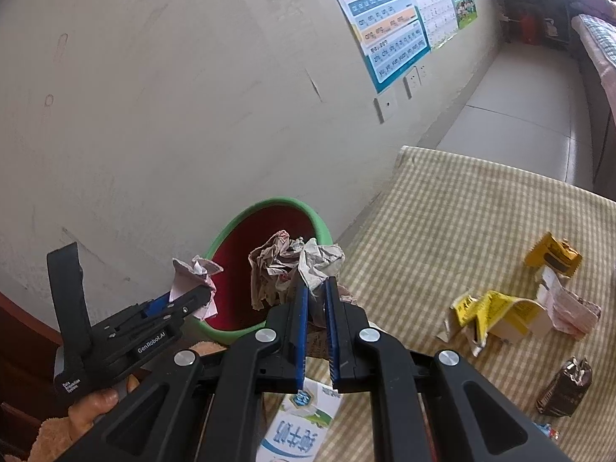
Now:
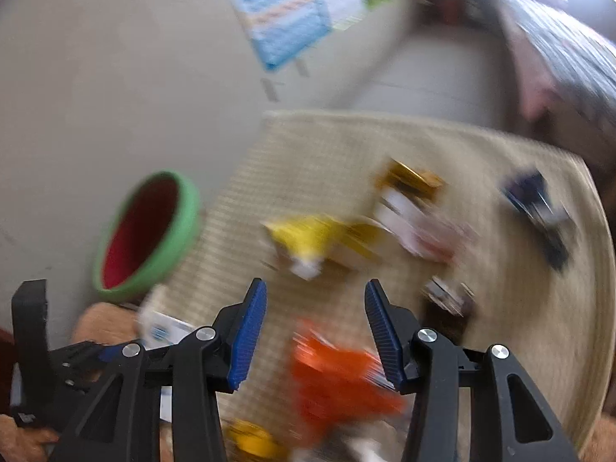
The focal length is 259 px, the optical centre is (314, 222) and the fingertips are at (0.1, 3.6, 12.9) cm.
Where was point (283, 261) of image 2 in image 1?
[459, 337]
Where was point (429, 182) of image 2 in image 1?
[571, 257]
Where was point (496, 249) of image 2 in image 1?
[608, 323]
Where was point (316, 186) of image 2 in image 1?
[467, 246]
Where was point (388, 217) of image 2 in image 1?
[543, 294]
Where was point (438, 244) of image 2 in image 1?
[574, 320]
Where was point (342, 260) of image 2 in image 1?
[499, 334]
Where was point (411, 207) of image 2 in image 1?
[557, 283]
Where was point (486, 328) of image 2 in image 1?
[590, 395]
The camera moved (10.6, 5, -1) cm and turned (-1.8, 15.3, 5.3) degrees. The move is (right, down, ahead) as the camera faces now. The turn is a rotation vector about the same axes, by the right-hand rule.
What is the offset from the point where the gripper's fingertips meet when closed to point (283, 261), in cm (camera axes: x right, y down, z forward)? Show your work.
Same point in image 1: (459, 337)
Lens distortion: too large to triangulate
Depth by eye ≈ 21.3 cm
Right of the camera = (x − centre x) × depth ÷ focal length = (283 − 314) × 21.3 ÷ 259 = -2.5 cm
Down from the camera = (y − centre y) × depth ÷ focal length = (261 − 222) × 21.3 ÷ 259 = 3.2 cm
From the fingertips = (right, down, depth) − fingertips = (-2.5, 3.2, 21.3) − (0.1, 3.6, 12.9) = (-2.6, -0.4, 8.4) cm
Between the fingers? no
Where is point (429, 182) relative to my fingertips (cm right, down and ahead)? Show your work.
Same point in image 1: (571, 257)
Lens distortion: too large to triangulate
Depth by eye ≈ 24.9 cm
Right of the camera ≈ 12.0 cm
Down from the camera ≈ -4.2 cm
From the fingertips = (right, down, depth) − fingertips = (12.0, -4.2, 24.9) − (0.1, 3.6, 12.9) = (11.9, -7.8, 12.0) cm
Between the fingers? no
